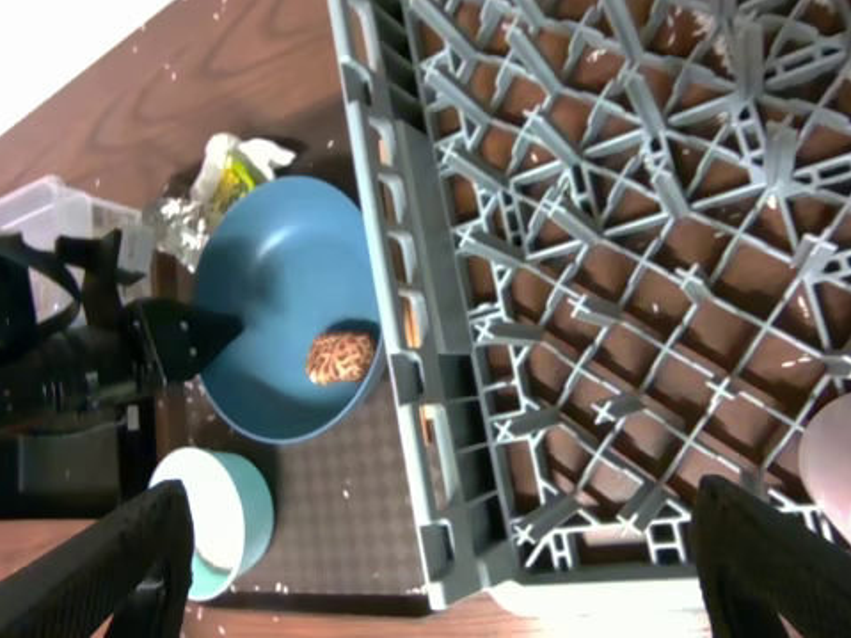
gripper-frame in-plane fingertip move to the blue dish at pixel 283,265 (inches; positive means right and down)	-5.8, 3.8
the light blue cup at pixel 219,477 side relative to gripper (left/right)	left
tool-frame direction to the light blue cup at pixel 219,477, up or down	down
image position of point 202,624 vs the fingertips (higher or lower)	lower
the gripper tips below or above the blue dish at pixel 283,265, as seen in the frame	below
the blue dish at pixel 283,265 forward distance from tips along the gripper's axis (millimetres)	397
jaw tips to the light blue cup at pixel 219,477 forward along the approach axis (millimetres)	299
